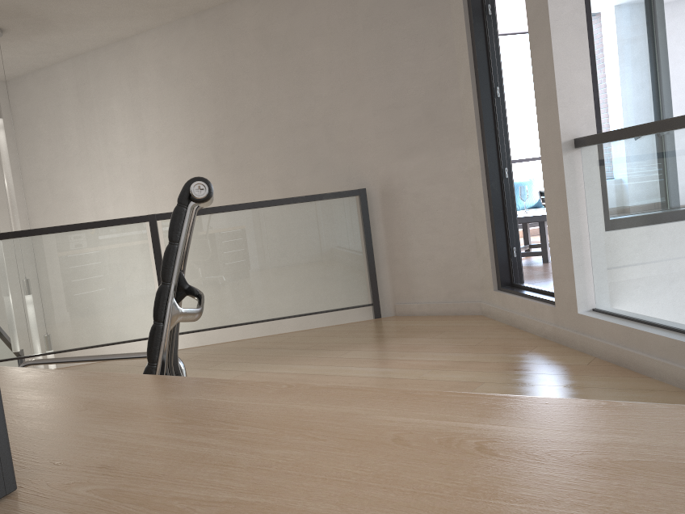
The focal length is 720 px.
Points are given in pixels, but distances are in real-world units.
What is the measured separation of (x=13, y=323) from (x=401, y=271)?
2821 millimetres

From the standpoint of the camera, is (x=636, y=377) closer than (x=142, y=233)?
Yes

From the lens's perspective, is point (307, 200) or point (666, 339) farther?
point (307, 200)

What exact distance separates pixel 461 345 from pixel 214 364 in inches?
61.4

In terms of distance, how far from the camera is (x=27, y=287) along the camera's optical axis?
5.06 metres

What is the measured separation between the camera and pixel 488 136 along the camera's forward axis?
15.5ft

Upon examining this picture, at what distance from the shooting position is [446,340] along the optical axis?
14.4 feet

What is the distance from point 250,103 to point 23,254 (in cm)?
219

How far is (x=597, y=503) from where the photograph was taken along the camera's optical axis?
40 centimetres

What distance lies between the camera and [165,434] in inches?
24.8

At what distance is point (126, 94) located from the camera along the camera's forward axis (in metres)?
6.93

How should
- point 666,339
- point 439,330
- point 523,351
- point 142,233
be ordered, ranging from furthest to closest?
1. point 142,233
2. point 439,330
3. point 523,351
4. point 666,339

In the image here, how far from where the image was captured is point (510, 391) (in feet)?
10.4

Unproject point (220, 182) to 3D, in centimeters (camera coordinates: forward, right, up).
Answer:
(639, -109, 66)

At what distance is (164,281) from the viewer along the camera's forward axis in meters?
1.02

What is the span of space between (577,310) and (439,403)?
3.31 metres

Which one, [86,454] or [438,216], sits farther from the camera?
[438,216]

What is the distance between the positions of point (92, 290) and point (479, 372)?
2.95 m

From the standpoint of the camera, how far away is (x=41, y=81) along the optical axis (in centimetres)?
766

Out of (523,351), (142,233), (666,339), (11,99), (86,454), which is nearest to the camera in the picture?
(86,454)

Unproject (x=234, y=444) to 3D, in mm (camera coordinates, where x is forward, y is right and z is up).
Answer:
(578, -87, -152)

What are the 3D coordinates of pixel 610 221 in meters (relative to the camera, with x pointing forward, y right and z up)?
(3.47, 1.30, 0.17)

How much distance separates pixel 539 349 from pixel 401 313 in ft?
5.65
